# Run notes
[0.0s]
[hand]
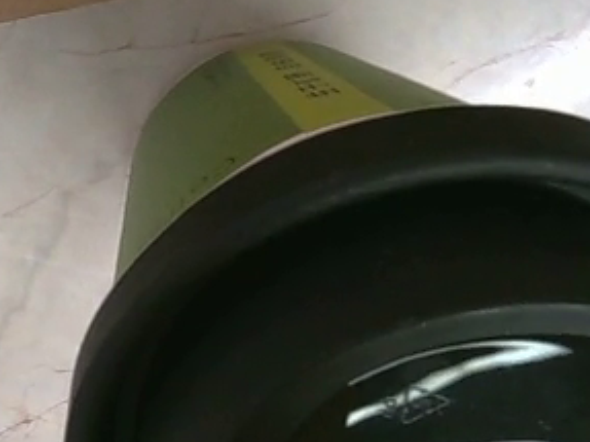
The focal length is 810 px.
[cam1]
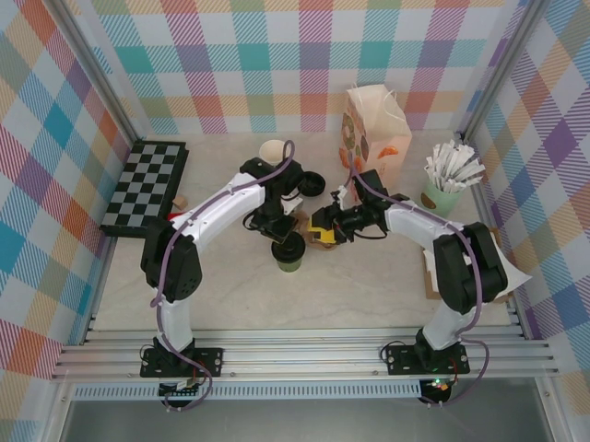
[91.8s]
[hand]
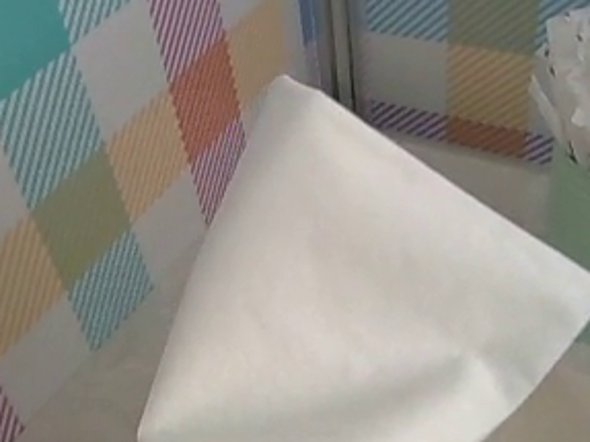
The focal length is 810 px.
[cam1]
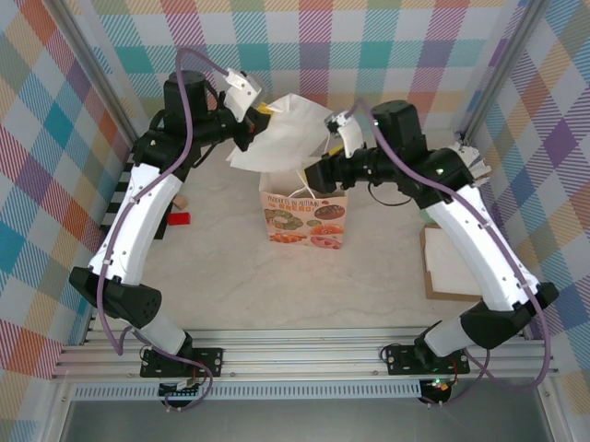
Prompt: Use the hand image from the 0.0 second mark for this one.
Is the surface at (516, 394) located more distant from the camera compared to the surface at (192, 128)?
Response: no

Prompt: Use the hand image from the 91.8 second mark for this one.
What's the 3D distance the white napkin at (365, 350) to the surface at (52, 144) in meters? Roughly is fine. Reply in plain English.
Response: Measured point to point, the white napkin at (365, 350) and the surface at (52, 144) are 0.54m apart.

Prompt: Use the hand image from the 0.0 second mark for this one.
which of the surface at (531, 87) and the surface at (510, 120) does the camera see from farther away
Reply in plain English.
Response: Of the surface at (531, 87) and the surface at (510, 120), the more distant from the viewpoint is the surface at (531, 87).

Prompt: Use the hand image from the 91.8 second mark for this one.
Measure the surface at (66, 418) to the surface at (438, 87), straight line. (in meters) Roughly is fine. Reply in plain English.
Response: Going straight from the surface at (66, 418) to the surface at (438, 87) covers 0.52m.

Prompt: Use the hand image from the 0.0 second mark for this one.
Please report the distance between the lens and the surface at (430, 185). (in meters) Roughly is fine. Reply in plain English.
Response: From where the picture was taken, the surface at (430, 185) is about 0.08m away.

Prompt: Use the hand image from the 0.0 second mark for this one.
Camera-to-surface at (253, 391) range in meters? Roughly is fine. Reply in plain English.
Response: From where the picture was taken, the surface at (253, 391) is about 0.07m away.

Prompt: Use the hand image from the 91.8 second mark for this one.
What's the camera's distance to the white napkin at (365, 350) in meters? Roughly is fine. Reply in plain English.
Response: The white napkin at (365, 350) is at a depth of 0.08m.

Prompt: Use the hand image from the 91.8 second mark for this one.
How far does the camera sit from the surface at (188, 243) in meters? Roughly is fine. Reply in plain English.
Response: The camera is separated from the surface at (188, 243) by 0.77m.

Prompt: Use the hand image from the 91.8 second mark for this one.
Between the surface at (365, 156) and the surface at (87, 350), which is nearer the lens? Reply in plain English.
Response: Between the surface at (87, 350) and the surface at (365, 156), the one more in the foreground is the surface at (365, 156).

